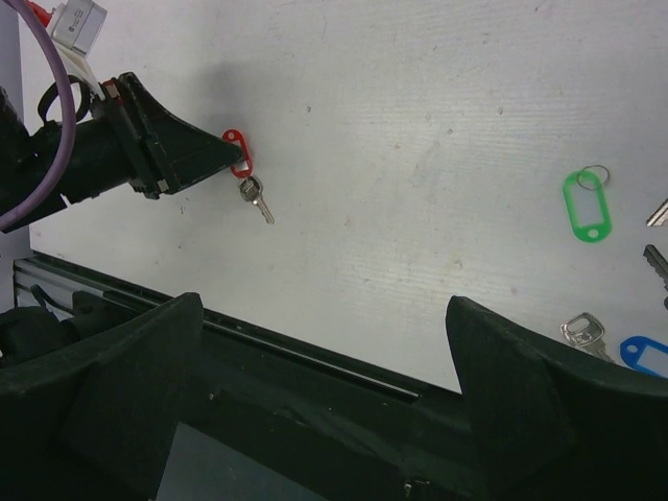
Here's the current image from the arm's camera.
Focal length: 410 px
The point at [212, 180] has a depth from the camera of 44.5 cm.
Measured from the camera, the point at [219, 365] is 47.0 cm away.
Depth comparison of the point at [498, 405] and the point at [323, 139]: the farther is the point at [323, 139].
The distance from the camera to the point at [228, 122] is 42.4 cm.
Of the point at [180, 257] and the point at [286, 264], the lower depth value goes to the point at [286, 264].
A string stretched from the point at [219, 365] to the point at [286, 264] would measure 15.8 cm.
